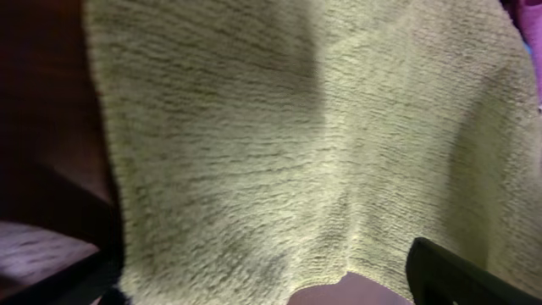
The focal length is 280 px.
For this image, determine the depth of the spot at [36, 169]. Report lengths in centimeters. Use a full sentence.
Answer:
Measured from the camera, the spot at [36, 169] is 7.1 cm away.
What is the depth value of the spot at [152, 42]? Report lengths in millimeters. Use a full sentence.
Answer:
The spot at [152, 42] is at a depth of 78 mm.
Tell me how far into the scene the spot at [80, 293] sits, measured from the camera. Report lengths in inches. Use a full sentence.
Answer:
From the lens, the spot at [80, 293] is about 2.6 in away.
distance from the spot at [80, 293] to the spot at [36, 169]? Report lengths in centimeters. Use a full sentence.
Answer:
The actual distance between the spot at [80, 293] and the spot at [36, 169] is close to 3.4 cm.
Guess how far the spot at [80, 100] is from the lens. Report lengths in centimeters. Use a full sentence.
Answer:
The distance between the lens and the spot at [80, 100] is 7.3 cm.
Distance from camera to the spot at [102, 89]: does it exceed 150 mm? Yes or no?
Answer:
No
